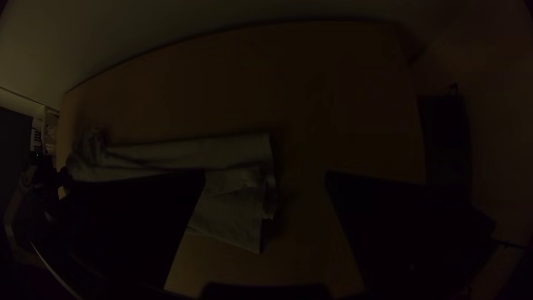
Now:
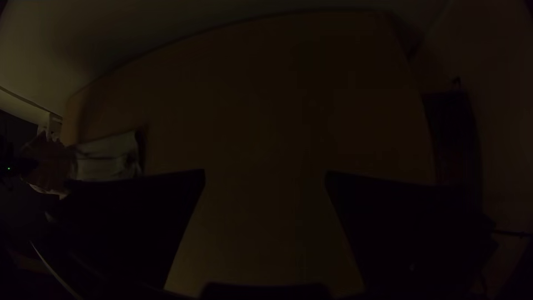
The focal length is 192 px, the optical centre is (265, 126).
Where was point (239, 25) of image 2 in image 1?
[246, 29]
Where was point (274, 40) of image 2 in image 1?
[283, 49]
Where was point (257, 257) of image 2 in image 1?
[262, 258]
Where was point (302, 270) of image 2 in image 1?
[302, 270]
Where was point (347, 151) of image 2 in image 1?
[348, 166]
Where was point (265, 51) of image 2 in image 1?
[273, 61]
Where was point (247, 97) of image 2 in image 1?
[255, 108]
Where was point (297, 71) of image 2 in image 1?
[305, 84]
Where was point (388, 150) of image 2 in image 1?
[385, 166]
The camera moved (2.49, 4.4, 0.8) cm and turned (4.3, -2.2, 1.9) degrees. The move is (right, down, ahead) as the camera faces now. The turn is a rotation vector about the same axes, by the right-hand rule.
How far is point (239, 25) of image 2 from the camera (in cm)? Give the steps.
In image 1: (246, 29)
Lens distortion: too large to triangulate
Depth by eye ≈ 36.6 cm
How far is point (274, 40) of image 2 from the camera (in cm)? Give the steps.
In image 1: (283, 49)
Lens distortion: too large to triangulate
Depth by eye ≈ 34.0 cm
